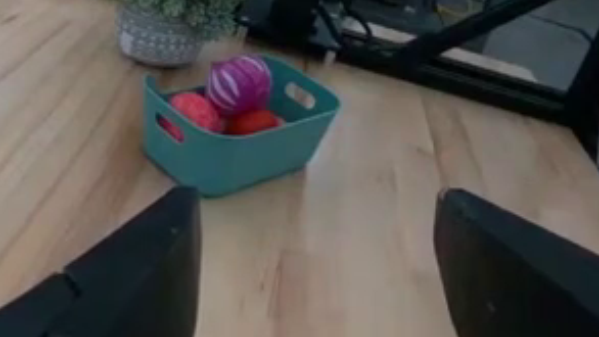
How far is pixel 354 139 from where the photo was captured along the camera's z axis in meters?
0.635

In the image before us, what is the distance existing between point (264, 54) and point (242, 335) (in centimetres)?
42.5

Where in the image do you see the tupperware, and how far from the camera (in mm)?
[219, 160], 476 mm

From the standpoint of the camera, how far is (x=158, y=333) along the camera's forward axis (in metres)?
0.079

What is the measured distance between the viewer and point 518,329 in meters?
0.084

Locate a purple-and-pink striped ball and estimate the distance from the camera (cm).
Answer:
(238, 84), 51.2 cm

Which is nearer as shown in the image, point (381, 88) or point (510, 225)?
point (510, 225)

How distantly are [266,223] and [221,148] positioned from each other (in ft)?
0.209

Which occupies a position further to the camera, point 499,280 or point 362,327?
point 362,327

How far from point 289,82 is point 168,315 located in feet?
1.654

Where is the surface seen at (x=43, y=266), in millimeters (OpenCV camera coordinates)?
(-150, 57, 384)

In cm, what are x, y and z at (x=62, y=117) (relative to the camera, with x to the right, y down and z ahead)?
(-19.1, -4.1, 51.9)

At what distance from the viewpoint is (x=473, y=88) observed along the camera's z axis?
807 millimetres

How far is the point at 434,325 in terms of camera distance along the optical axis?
17.60 inches

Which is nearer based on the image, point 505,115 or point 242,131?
point 242,131

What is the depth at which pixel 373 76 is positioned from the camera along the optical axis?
0.782 meters

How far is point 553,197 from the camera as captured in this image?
65.4 cm

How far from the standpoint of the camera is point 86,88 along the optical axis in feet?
1.859

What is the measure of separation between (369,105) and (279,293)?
329mm
